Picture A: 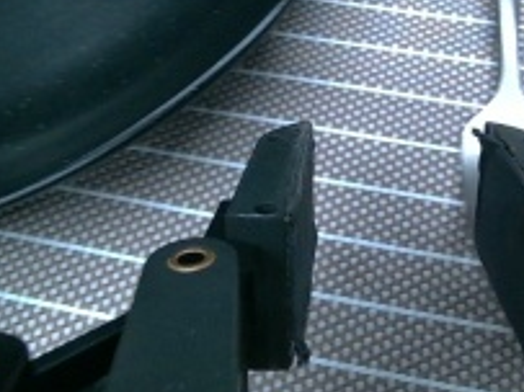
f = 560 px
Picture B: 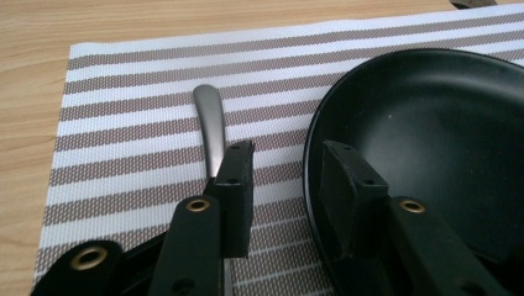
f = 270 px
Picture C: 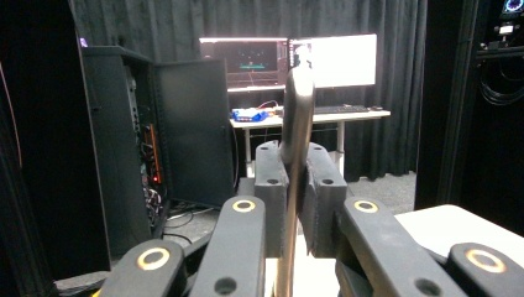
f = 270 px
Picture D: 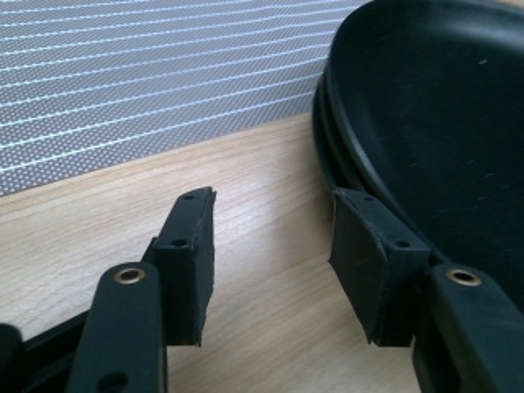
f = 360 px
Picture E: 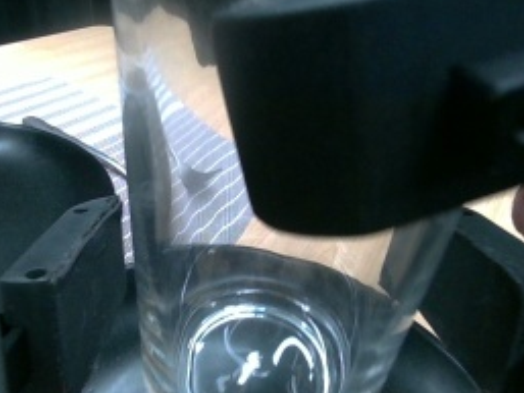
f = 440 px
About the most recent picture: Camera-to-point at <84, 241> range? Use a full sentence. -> The distance from the camera to the point at <84, 241> comes out to 7.7cm.
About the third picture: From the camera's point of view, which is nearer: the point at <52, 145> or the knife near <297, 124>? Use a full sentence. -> Depth-wise, of the point at <52, 145> and the knife near <297, 124>, the nearer is the knife near <297, 124>.
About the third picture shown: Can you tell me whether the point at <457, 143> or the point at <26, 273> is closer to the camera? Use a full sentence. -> For the point at <457, 143> versus the point at <26, 273>, closer to the camera is the point at <26, 273>.
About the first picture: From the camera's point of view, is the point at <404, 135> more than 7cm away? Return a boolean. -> True
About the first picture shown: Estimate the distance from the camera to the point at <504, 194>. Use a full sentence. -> Seen from the camera, the point at <504, 194> lies at a depth of 8.4cm.
